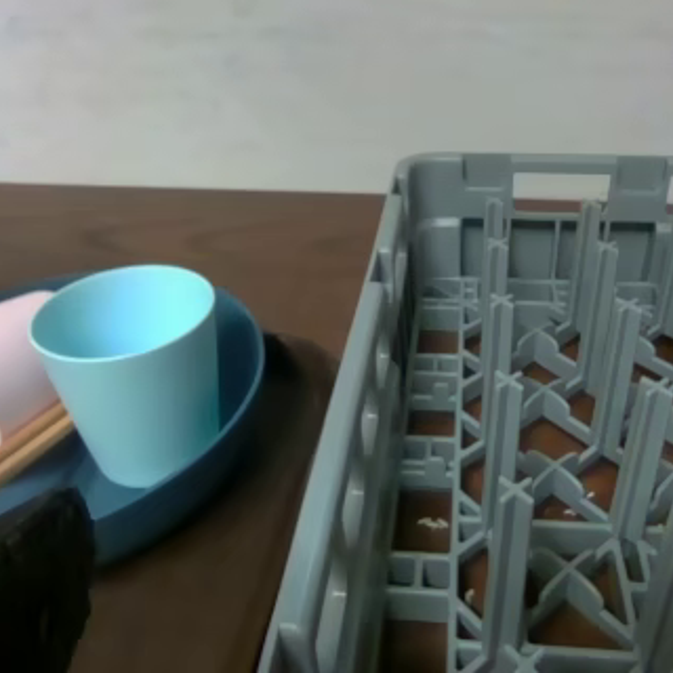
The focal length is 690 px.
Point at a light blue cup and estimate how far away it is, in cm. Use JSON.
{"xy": [123, 327], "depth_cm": 31.3}
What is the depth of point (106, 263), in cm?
51.5
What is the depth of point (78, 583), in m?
0.095
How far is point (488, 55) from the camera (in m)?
0.551
